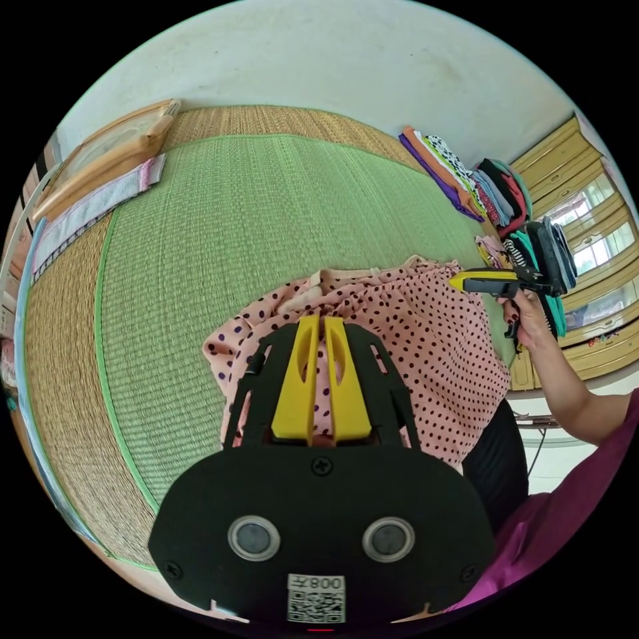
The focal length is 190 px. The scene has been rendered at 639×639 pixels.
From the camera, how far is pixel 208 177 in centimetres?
26.8

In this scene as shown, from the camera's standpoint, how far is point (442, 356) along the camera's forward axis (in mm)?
315

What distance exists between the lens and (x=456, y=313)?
35.7 cm

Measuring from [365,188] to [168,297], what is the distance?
0.507 meters

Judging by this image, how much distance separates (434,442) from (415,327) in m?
0.220

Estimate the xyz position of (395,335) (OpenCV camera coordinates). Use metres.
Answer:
(0.120, 0.018, 0.294)

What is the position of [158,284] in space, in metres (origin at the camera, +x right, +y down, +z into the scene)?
(-0.235, -0.058, 0.204)

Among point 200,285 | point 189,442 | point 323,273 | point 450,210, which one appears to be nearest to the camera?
point 189,442

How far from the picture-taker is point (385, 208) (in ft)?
1.367

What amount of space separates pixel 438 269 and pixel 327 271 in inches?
11.23

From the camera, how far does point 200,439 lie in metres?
0.179

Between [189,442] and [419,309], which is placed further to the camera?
[419,309]

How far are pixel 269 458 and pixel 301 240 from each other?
317mm

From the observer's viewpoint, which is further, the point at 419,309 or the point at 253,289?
the point at 419,309

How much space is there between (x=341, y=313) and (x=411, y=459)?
0.700 feet

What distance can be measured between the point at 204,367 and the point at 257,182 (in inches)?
14.00

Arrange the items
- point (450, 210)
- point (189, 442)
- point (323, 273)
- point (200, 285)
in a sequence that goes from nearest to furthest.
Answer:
point (189, 442) < point (200, 285) < point (323, 273) < point (450, 210)

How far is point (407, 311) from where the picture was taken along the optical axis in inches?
12.15

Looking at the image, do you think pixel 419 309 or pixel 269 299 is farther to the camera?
pixel 419 309

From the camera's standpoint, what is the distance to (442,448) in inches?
10.41

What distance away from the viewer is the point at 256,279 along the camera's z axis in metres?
0.260

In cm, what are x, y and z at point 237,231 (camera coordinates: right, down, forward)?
(-13.7, -15.1, 26.6)

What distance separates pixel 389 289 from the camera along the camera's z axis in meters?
0.313
